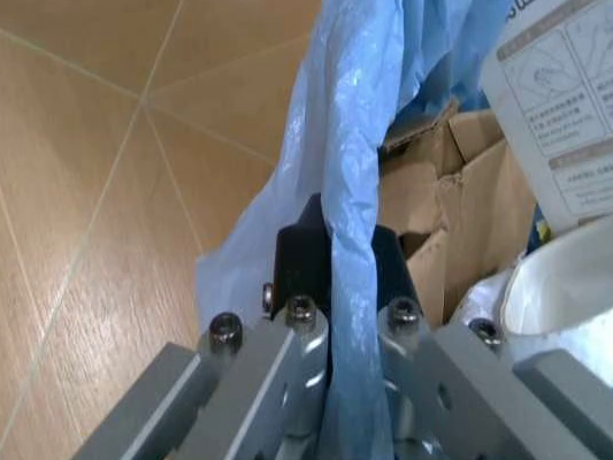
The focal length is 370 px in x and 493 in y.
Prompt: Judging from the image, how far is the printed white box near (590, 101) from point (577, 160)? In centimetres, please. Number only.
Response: 1.6

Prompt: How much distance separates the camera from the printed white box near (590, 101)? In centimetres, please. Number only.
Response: 11.9

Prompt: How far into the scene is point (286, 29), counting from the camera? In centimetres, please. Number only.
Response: 49.5

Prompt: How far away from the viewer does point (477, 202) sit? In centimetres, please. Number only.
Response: 14.6

